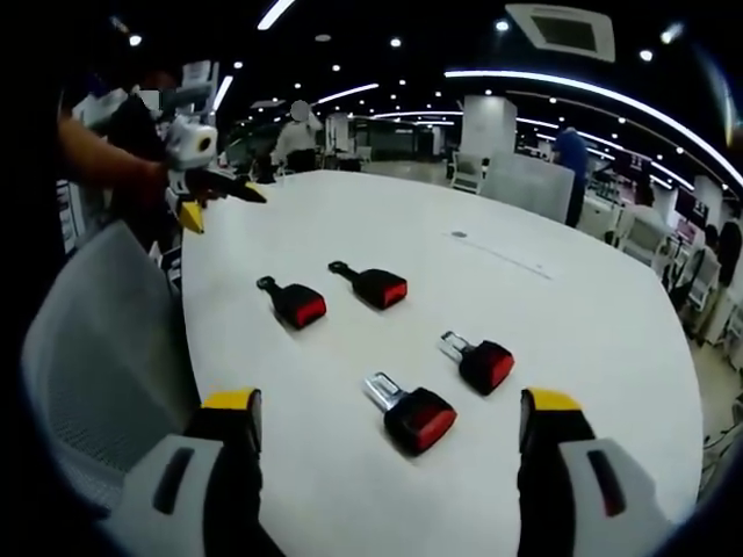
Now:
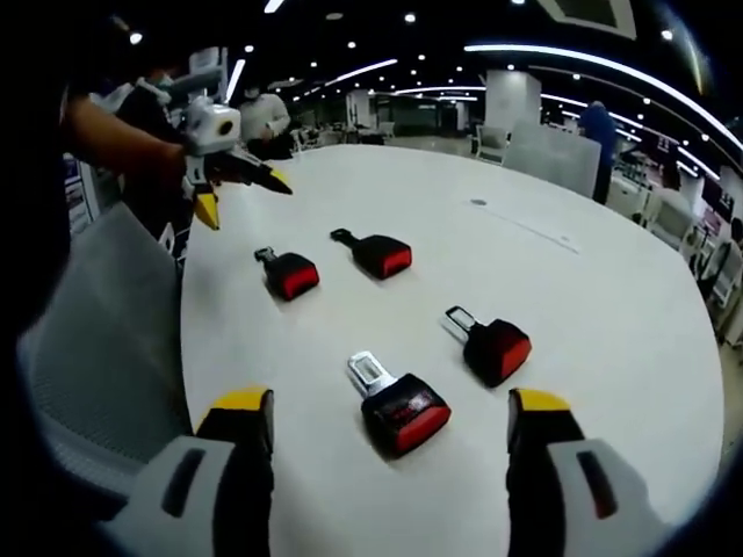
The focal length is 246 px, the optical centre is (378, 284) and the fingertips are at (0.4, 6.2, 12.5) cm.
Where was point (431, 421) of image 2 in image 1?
[443, 423]
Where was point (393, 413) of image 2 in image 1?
[412, 419]
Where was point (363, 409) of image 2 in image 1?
[385, 419]
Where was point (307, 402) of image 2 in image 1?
[330, 416]
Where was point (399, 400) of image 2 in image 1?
[415, 409]
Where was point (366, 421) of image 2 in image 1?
[388, 429]
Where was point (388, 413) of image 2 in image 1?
[407, 420]
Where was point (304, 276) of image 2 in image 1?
[314, 307]
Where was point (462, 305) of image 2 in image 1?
[455, 330]
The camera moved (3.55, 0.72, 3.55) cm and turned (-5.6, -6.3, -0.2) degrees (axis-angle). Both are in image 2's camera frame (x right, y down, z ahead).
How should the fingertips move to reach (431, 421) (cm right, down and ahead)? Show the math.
In image 1: (443, 423)
Lens distortion: too large to triangulate
Estimated depth ≈ 13.4 cm
Right of the camera ≈ 3.3 cm
Down from the camera ≈ 8.6 cm
From the fingertips = (right, down, depth) - fingertips = (3.3, 8.6, 13.4) - (0.4, 6.2, 12.5) = (2.9, 2.4, 0.9) cm
Is that point where the fingertips would close? no
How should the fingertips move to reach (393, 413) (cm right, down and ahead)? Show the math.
In image 1: (412, 419)
Lens distortion: too large to triangulate
Estimated depth ≈ 13.6 cm
Right of the camera ≈ 0.9 cm
Down from the camera ≈ 7.9 cm
From the fingertips = (right, down, depth) - fingertips = (0.9, 7.9, 13.6) - (0.4, 6.2, 12.5) = (0.5, 1.7, 1.1) cm
Is that point where the fingertips would close? maybe
